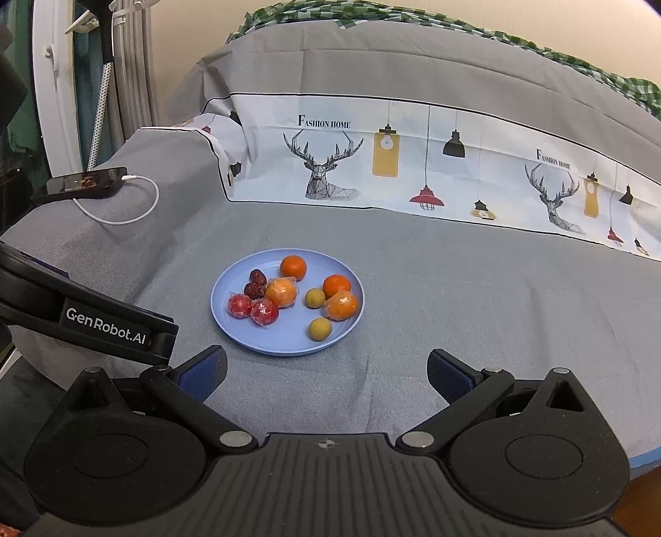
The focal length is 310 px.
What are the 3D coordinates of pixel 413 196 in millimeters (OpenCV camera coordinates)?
(193, -186, 673)

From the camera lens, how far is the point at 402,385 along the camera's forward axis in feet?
1.04

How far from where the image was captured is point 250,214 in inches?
23.96

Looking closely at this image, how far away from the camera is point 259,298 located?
40.3 cm

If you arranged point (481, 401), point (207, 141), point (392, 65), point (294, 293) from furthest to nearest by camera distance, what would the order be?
1. point (392, 65)
2. point (207, 141)
3. point (294, 293)
4. point (481, 401)

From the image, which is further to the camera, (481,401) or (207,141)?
(207,141)

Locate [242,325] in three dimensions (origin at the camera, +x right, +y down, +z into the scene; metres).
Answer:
(-0.108, 0.060, 0.374)

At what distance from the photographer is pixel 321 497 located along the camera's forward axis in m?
0.04

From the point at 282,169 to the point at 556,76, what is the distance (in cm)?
79.3

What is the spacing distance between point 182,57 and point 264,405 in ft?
3.67

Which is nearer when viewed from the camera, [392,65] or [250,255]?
[250,255]

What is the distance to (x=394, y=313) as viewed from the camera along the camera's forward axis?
40.6 cm

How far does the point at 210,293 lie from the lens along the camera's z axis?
0.42 meters

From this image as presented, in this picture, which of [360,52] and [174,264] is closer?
[174,264]

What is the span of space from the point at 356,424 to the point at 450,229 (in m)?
0.45

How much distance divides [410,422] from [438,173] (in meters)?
0.59

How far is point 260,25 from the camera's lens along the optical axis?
2.061 feet

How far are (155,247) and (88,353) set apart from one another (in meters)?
0.20

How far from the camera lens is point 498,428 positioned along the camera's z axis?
0.06 metres

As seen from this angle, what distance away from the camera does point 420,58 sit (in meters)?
0.59

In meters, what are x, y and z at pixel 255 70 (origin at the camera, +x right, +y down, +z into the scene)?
(-0.185, -0.522, 0.635)

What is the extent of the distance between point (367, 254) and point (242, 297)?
0.750ft

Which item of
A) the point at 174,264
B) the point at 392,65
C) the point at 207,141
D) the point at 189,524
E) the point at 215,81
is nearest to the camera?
the point at 189,524
